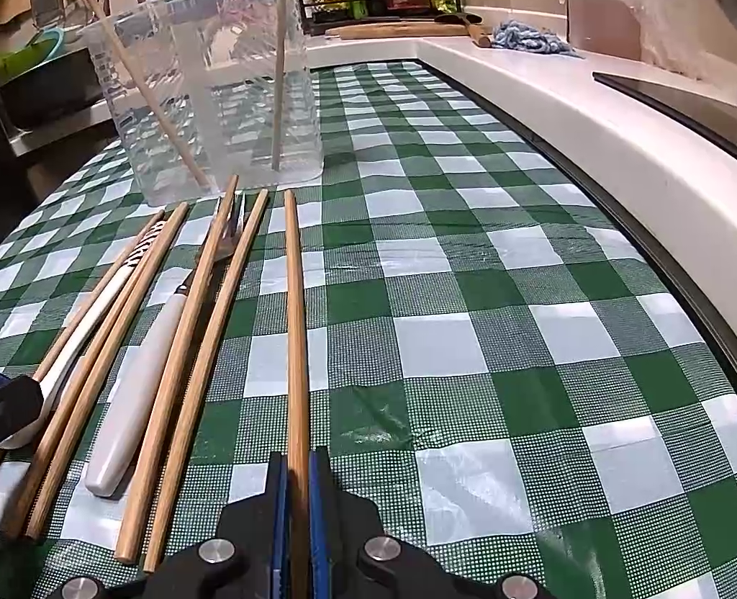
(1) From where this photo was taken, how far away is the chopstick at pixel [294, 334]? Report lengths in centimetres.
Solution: From the viewpoint of this photo, the chopstick at pixel [294, 334] is 16.9 cm away.
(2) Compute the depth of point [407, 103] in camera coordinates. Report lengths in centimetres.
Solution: Relative to the camera, point [407, 103] sits at a depth of 46.4 cm.
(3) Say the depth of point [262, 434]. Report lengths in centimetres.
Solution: From the lens, point [262, 434] is about 13.7 cm away.
